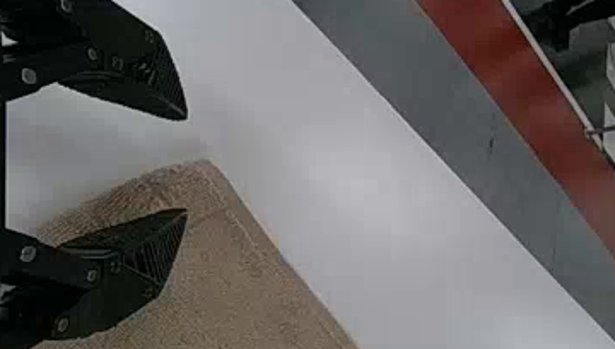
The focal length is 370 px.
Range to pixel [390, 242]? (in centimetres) 32.9 centimetres
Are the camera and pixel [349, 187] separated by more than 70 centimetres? No
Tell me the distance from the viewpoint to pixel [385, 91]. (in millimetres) 1619 millimetres
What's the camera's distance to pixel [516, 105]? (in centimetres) 227.6 centimetres
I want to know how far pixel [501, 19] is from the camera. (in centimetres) 240.2 centimetres
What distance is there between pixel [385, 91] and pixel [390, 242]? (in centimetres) 138.5 centimetres
